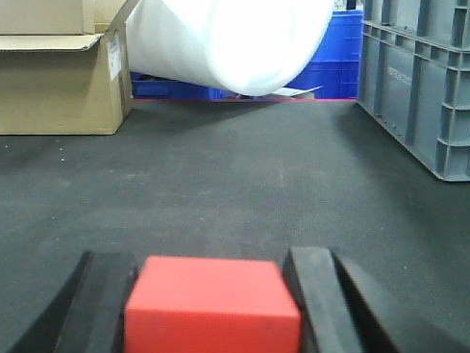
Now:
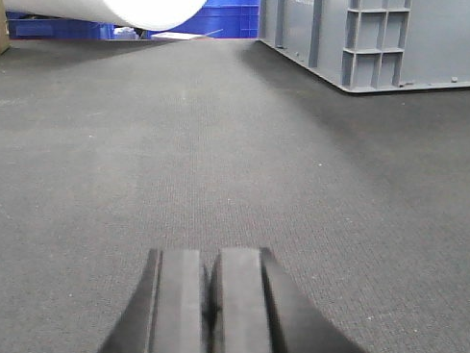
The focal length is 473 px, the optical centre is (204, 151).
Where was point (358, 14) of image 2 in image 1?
[451, 111]
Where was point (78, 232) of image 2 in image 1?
hidden
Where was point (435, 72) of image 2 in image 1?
out of view
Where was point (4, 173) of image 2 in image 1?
[136, 254]
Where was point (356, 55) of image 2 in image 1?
[450, 147]
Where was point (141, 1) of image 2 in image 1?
[247, 72]
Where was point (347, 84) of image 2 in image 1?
[441, 171]
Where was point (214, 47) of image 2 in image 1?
[314, 111]
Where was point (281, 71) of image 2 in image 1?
[376, 147]
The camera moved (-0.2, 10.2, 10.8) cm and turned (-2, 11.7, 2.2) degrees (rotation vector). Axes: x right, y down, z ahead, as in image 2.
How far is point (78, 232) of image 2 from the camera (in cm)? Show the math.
Same point in image 1: hidden, so can't triangulate
Estimated depth ≈ 41.0 cm
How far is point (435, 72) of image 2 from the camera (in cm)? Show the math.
Same point in image 1: out of view, so can't triangulate
Estimated depth ≈ 78.6 cm
